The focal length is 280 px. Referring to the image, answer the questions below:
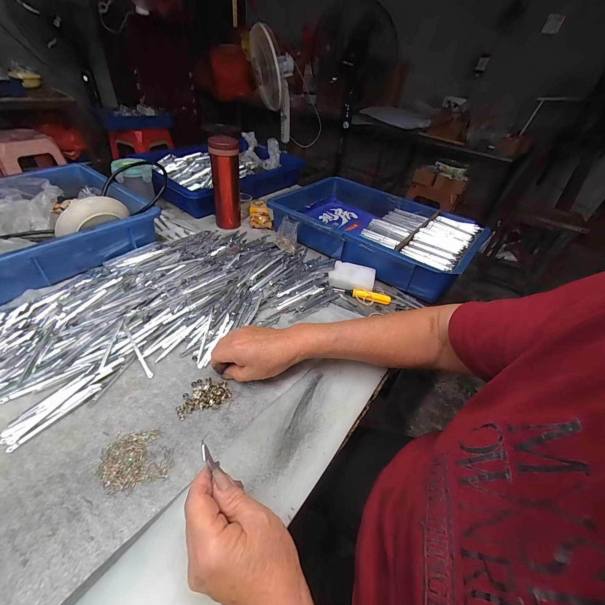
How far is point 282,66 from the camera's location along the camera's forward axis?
149.3 cm

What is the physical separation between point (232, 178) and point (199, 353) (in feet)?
1.32

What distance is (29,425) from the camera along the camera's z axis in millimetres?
299

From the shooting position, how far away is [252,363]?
1.085ft

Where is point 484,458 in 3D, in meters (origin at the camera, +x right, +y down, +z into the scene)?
(0.138, 0.118, 0.214)

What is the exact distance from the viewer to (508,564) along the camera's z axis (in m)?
0.17

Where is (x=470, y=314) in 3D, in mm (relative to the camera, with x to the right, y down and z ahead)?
(180, 13, 302)

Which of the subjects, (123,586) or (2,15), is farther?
(2,15)

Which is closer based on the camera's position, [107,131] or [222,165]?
[222,165]

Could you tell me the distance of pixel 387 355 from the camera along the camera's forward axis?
34.3 centimetres

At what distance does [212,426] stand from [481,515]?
0.26 meters

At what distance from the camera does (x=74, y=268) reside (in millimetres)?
480

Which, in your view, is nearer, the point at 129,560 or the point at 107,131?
the point at 129,560

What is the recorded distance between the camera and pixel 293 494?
0.895ft

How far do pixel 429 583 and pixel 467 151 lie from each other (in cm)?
179.3

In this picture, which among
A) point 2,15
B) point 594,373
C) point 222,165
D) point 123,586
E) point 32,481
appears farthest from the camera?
point 2,15

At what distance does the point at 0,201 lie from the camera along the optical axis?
0.47 metres

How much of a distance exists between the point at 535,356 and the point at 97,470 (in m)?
0.40

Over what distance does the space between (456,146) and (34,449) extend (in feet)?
6.18

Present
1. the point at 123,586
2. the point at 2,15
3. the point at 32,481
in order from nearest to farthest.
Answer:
the point at 123,586 < the point at 32,481 < the point at 2,15

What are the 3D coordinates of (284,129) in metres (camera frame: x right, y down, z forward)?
(-0.120, -1.125, 1.837)

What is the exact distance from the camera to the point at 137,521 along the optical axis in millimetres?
252

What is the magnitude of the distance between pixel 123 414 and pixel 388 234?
0.55 m
